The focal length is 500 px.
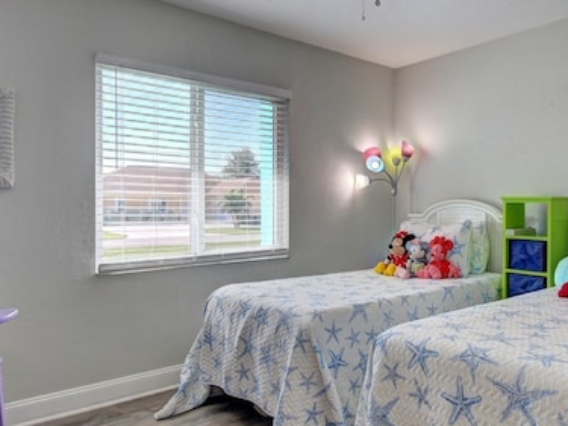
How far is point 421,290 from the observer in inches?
114

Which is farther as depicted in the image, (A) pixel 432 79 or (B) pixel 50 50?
(A) pixel 432 79

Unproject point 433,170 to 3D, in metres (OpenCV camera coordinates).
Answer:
(1.32, -0.37, 4.22)

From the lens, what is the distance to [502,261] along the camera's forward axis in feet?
11.6

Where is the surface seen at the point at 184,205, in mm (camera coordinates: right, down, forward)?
(-651, -51, 3492)

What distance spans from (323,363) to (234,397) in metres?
0.93

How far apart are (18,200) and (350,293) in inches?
73.1

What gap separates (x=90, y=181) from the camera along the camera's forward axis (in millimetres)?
3118

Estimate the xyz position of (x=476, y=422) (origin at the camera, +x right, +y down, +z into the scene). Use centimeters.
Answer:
(62, 68, 154)

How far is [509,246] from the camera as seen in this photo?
331cm

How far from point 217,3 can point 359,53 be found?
1.39 m

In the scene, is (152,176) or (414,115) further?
(414,115)

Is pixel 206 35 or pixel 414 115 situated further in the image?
pixel 414 115

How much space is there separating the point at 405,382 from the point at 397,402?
3.1 inches

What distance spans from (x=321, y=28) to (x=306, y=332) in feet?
7.48

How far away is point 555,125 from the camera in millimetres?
3282

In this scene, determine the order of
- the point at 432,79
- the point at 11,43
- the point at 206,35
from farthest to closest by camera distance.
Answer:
the point at 432,79
the point at 206,35
the point at 11,43

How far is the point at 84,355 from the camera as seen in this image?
10.2 ft

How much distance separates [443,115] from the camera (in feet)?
13.5

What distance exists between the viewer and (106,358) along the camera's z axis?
10.4 feet

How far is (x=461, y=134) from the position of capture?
3964mm

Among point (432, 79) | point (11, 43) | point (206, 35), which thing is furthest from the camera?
point (432, 79)

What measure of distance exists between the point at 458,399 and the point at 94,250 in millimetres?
2310
